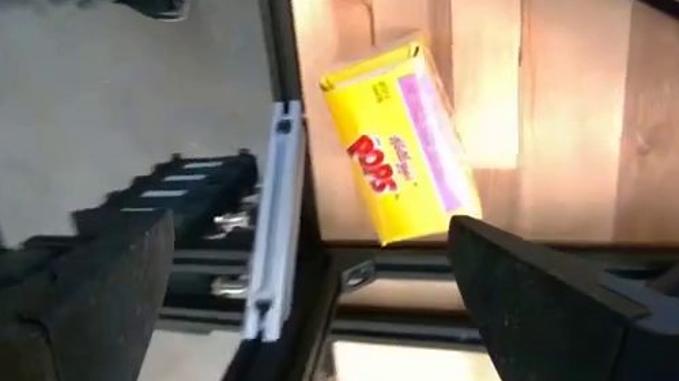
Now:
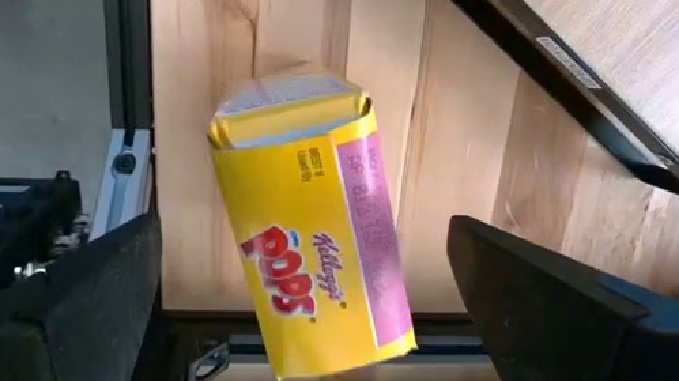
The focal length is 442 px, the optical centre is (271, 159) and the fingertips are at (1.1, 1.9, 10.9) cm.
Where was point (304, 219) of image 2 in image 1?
[382, 128]
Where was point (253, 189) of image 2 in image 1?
[348, 113]
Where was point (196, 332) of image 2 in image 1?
[346, 254]
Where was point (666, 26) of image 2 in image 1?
out of view
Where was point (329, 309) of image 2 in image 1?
[407, 187]
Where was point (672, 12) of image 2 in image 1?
out of view
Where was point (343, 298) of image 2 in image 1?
[415, 179]
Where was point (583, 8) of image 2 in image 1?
out of view
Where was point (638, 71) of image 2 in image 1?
out of view
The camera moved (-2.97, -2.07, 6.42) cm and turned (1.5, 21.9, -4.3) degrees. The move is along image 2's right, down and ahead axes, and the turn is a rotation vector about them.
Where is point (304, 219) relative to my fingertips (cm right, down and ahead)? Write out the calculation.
Same point in image 1: (382, 128)
Lens distortion: small
With the camera's turn undone = (382, 128) rotated by (-1.5, -21.9, 4.3) degrees = (212, 142)
Disparity in x = 212 - 304 = -92 px
Pixels from centre = 212 - 271 = -59 px
Depth = (focal length * move right - pixels from centre * move ahead) / disparity = (442 * (-2.97) - (-59) * 6.42) / (-92) = (-1312.74 - (-378.78)) / (-92) = -933.96 / (-92) = 10.2 cm
Right of the camera = (x - centre x) * depth / focal length = (304 - 271) * 10.2 / 442 = 0.8 cm
Down from the camera = (y - centre y) * depth / focal length = (219 - 159) * 10.2 / 442 = 1.4 cm
From the fingertips = (right, down, depth) - fingertips = (0.8, 1.4, 10.2) - (1.1, 1.9, 10.9) = (-0.3, -0.5, -0.7) cm
Would the fingertips close on that exact spot? yes
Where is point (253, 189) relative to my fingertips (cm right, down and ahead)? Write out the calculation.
Same point in image 1: (348, 113)
Lens distortion: small
With the camera's turn undone = (348, 113) rotated by (-1.5, -21.9, 4.3) degrees = (180, 124)
Disparity in x = 180 - 253 = -73 px
Pixels from centre = 180 - 271 = -91 px
Depth = (focal length * move right - pixels from centre * move ahead) / disparity = (442 * (-2.97) - (-91) * 6.42) / (-73) = (-1312.74 - (-584.22)) / (-73) = -728.52 / (-73) = 10.0 cm
Right of the camera = (x - centre x) * depth / focal length = (253 - 271) * 10.0 / 442 = -0.4 cm
Down from the camera = (y - centre y) * depth / focal length = (189 - 159) * 10.0 / 442 = 0.7 cm
From the fingertips = (right, down, depth) - fingertips = (-0.4, 0.7, 10.0) - (1.1, 1.9, 10.9) = (-1.5, -1.2, -0.9) cm
Would the fingertips close on that exact spot? maybe
